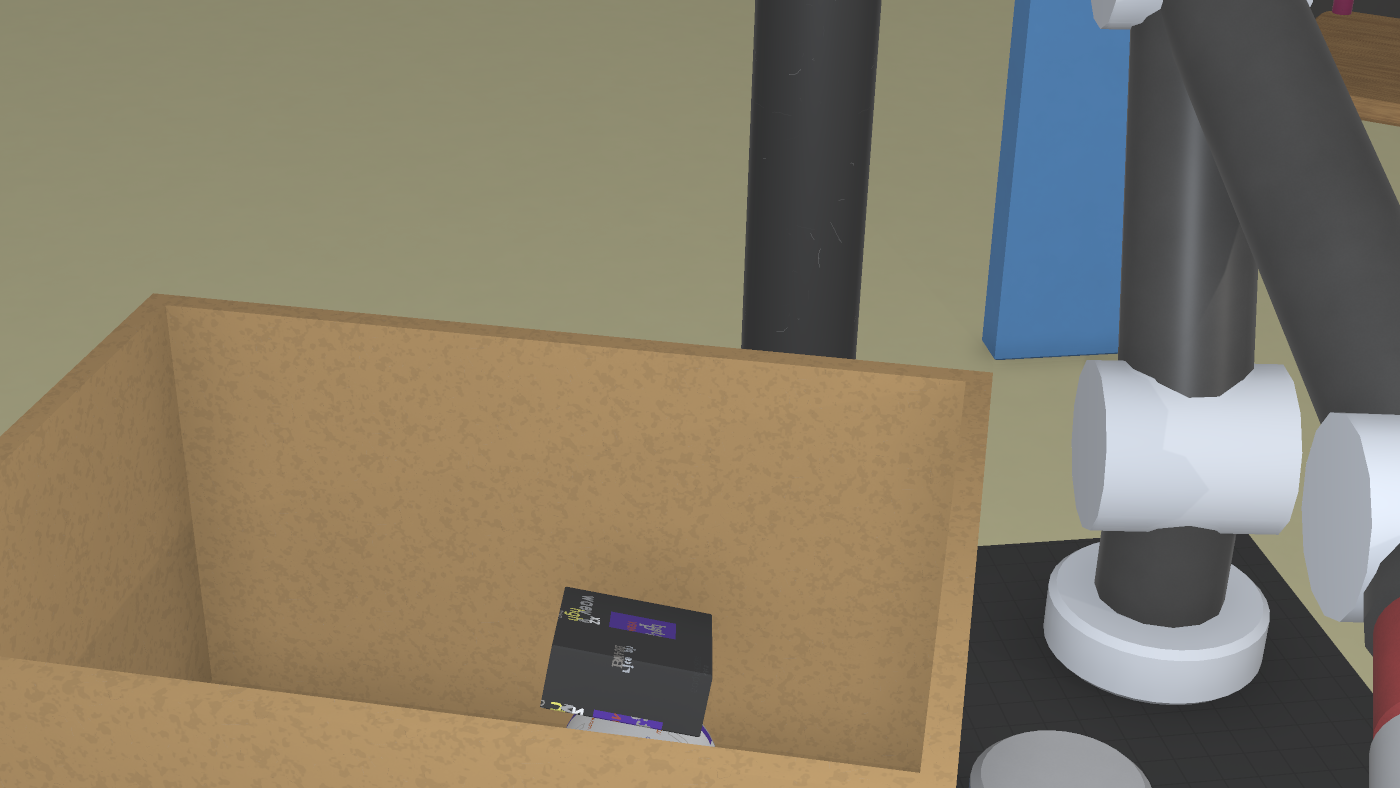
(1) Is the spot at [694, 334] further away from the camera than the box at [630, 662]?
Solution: yes
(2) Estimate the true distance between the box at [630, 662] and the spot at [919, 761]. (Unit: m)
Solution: 0.19 metres
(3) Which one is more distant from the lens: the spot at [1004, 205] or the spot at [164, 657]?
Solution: the spot at [1004, 205]
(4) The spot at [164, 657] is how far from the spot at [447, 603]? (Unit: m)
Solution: 0.14 metres
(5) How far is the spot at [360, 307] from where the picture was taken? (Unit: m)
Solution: 2.89 metres
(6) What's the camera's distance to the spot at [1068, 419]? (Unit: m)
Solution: 2.61 metres
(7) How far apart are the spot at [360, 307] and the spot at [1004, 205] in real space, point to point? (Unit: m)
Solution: 0.99 metres
